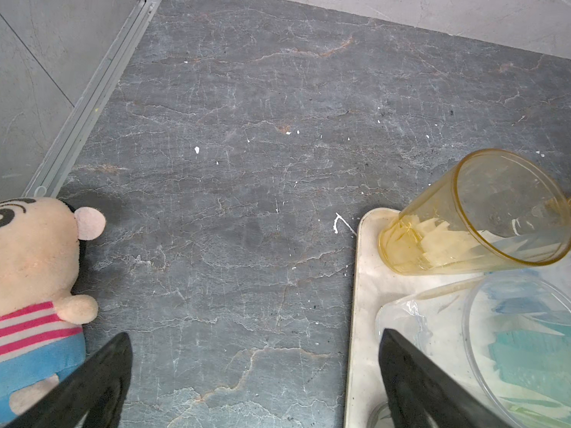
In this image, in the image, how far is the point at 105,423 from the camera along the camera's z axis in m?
0.076

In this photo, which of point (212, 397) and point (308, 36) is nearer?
point (212, 397)

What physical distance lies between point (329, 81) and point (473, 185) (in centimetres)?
25.7

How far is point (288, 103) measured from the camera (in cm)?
37.8

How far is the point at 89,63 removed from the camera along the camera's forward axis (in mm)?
380

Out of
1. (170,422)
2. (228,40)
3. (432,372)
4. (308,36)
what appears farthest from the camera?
(308,36)

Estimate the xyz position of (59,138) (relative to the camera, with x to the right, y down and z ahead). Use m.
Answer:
(-0.346, -0.108, 0.350)

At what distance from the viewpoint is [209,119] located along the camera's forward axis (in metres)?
0.348

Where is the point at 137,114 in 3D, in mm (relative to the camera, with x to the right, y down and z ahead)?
(-208, -131, 334)

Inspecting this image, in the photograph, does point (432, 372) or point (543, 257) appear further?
point (543, 257)

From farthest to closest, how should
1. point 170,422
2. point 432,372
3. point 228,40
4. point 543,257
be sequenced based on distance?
point 228,40
point 170,422
point 543,257
point 432,372

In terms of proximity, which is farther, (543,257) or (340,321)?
(340,321)

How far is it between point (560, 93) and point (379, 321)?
1.601 ft

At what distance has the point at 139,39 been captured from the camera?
378 millimetres

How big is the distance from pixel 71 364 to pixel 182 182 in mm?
199

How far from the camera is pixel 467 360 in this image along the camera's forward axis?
16.1 centimetres

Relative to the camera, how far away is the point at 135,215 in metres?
0.290

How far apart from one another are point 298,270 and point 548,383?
7.62 inches

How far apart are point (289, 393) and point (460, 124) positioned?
0.417 meters

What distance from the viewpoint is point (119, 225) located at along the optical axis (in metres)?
0.283

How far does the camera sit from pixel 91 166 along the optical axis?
11.81 inches

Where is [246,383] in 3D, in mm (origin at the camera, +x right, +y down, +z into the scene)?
(-41, 157, 257)

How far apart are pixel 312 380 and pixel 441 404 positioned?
0.225 m
